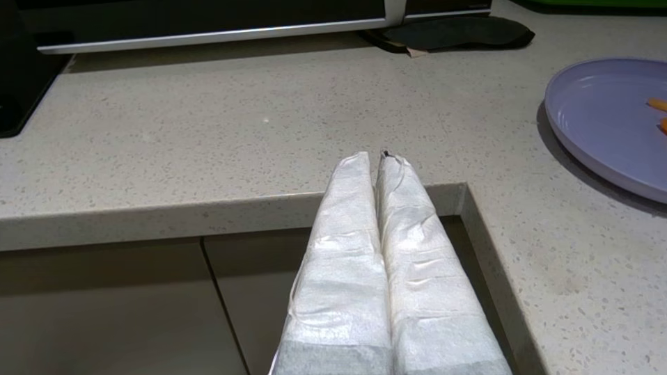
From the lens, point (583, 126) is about 38cm away.
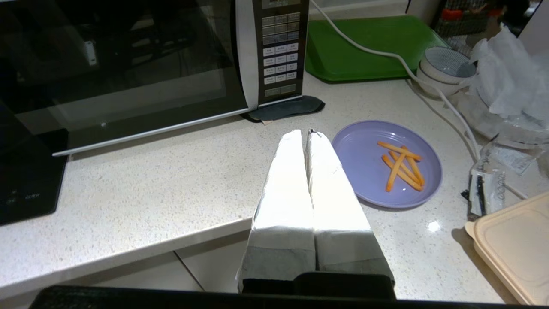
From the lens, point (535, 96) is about 50cm away.
